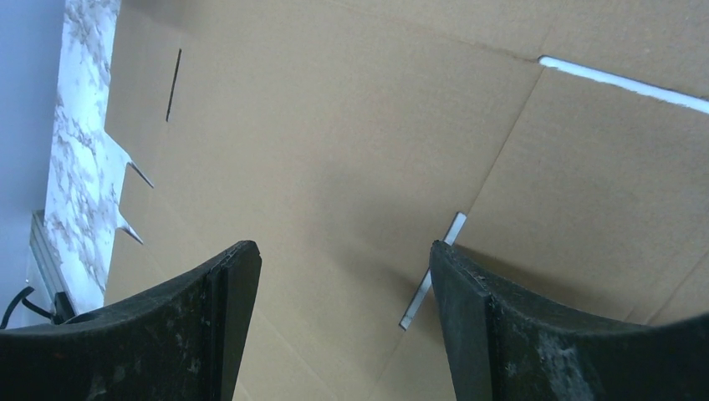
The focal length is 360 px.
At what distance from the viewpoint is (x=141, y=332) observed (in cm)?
6.8

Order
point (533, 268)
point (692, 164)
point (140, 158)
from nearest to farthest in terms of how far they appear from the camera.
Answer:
point (692, 164) → point (533, 268) → point (140, 158)

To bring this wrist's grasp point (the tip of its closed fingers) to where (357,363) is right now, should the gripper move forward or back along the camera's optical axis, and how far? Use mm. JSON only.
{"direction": "forward", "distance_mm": 33}

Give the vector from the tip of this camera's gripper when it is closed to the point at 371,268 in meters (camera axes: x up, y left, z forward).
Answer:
(-0.013, -0.012, 0.025)

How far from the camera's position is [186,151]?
281mm

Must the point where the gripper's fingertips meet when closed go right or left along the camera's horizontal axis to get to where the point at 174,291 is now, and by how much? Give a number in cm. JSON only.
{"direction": "left", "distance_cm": 4.0}

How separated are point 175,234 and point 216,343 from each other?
0.223m

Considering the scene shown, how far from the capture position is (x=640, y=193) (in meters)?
0.110

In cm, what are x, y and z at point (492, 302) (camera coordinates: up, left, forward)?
(-2.3, -3.1, 8.3)

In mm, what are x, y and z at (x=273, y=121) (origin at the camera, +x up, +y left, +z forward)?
(48, 49, 215)

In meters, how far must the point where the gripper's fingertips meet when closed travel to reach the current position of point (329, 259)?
0.044

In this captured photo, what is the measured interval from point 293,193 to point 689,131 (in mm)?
167

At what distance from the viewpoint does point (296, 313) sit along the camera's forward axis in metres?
0.208

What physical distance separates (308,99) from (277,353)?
151mm

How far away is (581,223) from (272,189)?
0.522 feet

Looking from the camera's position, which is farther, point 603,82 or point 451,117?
point 451,117

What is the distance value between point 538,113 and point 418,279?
0.081m

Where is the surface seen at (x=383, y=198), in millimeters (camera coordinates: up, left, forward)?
(2, -12, 169)

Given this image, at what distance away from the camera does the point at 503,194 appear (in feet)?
0.444

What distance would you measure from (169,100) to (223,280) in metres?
0.244

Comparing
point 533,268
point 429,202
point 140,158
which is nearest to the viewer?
point 533,268

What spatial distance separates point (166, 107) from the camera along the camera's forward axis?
0.299m

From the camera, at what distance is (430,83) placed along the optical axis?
0.152 m

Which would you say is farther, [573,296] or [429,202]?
[429,202]

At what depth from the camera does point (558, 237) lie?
4.90 inches

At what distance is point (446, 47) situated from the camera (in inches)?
5.79

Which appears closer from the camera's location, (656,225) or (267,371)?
(656,225)
